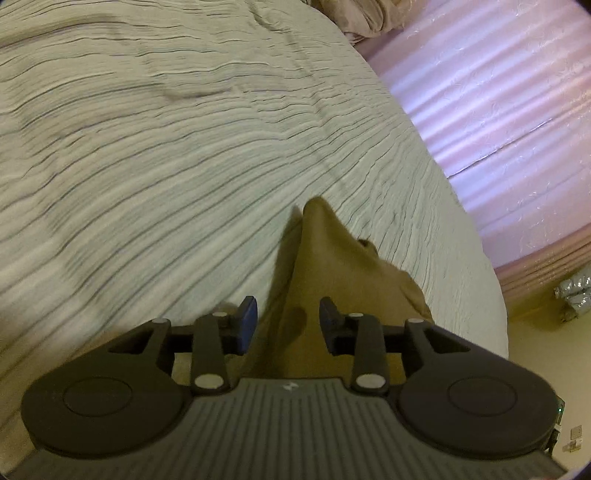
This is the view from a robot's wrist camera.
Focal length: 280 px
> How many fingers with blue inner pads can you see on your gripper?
There are two fingers with blue inner pads.
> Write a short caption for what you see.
A black gripper reaches towards a brown cloth lying on a bed, with a pinkish-purple curtain beyond.
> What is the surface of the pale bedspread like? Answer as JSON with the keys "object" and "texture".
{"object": "pale bedspread", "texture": "crinkled, with wavy ridges"}
> how far apart the pale crinkled bedspread at pixel [166, 166] and point [197, 193]
2.7 cm.
